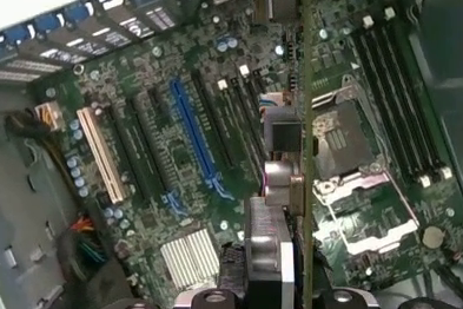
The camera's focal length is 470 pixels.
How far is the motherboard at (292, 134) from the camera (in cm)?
41.4
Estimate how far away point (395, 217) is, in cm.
41.8
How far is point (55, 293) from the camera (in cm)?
32.1
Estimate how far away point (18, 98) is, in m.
0.381
